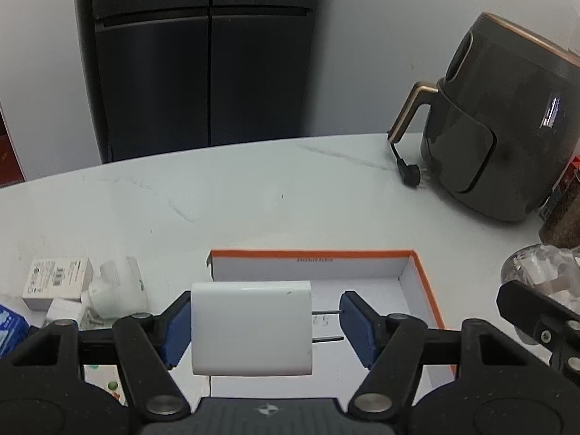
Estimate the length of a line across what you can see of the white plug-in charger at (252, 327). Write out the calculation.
Physical size ≈ 3.7 cm
Opposite edges: (252, 281), (253, 377)
Size in pixels = √((253 - 252)² + (377 - 281)²) = 96 px
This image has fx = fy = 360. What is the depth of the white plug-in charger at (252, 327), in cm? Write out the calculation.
Distance = focal length × physical size / size in pixels = 360 × 3.7 / 96 = 13.9 cm
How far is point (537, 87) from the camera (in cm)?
33.7
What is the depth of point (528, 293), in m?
0.12
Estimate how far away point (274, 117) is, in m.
1.42
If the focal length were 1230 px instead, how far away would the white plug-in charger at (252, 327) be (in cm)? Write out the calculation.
Distance = focal length × physical size / size in pixels = 1230 × 3.7 / 96 = 47.4 cm
